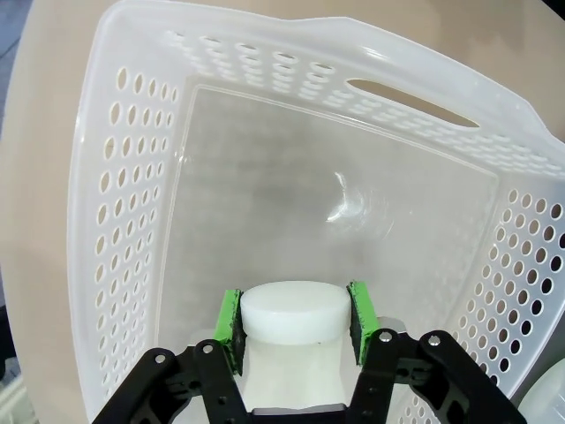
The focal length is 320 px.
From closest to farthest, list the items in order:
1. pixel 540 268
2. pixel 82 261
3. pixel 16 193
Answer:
1. pixel 82 261
2. pixel 540 268
3. pixel 16 193

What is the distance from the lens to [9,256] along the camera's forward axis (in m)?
0.17

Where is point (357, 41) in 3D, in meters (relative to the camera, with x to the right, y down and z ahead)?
(0.021, -0.048, 0.077)

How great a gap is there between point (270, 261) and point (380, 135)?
0.294 feet

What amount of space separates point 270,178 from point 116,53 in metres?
0.10

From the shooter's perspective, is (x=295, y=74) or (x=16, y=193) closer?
(x=295, y=74)

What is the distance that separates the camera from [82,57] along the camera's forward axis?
0.14m

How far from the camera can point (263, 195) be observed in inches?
6.50

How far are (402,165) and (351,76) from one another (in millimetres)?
81

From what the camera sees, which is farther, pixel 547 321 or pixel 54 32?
pixel 54 32

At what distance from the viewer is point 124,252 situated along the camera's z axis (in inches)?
5.03

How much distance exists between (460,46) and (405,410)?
9.85 inches

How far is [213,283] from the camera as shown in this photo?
0.18 meters

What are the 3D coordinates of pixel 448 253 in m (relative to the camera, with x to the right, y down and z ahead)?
(0.101, 0.022, 0.174)

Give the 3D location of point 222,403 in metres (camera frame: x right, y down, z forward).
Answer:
(-0.017, 0.054, 0.080)

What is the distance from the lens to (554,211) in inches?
4.76

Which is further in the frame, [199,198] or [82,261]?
[199,198]

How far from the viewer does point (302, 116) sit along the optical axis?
0.15 m

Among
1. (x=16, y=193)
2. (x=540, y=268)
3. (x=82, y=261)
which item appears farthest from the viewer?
(x=16, y=193)

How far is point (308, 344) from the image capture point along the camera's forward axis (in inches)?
5.04

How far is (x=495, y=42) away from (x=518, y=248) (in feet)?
0.41

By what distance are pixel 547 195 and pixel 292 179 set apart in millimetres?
139

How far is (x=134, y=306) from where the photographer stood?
0.512ft
